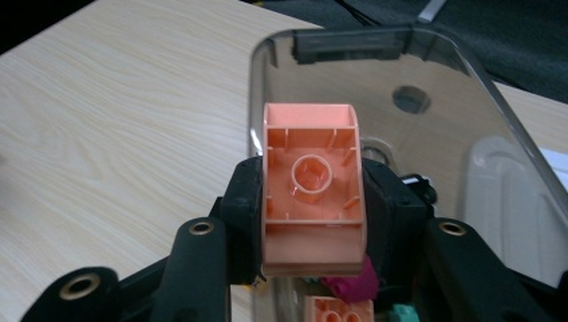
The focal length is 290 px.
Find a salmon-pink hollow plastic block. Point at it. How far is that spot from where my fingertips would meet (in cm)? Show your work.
Where the fingertips would meet: at (306, 177), depth ≈ 11.2 cm
Salmon-pink hollow plastic block: at (314, 218), depth ≈ 9.2 cm
Ahead = object depth - fingertip depth = 9.2 - 11.2 = -2.0 cm
Right of the fingertips ≈ 0.1 cm
Down from the fingertips ≈ 1.2 cm
Total distance = √(ahead² + right² + down²) = √((-2.0)² + 0.1² + 1.2²) = 2.3 cm
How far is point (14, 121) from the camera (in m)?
0.361
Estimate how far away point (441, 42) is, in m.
0.224
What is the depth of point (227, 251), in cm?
6.3
